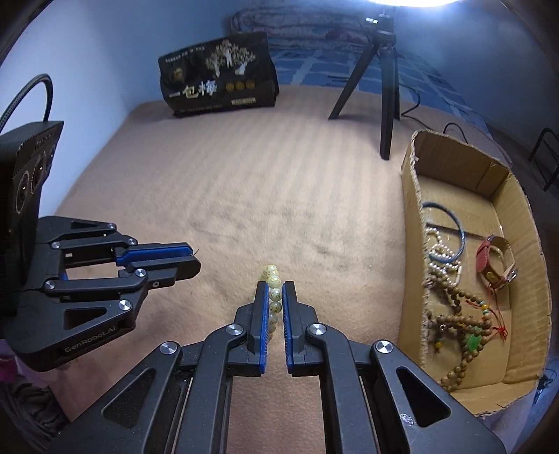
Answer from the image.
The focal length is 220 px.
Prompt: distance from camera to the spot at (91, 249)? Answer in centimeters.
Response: 10.8 centimeters

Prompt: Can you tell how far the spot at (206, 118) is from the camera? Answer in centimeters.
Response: 36.8 centimeters

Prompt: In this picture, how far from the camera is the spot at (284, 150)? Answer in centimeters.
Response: 27.7 centimeters

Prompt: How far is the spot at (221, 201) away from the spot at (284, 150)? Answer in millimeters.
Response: 112 millimeters

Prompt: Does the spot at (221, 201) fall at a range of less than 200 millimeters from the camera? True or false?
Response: False

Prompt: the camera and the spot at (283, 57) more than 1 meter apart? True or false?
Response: False

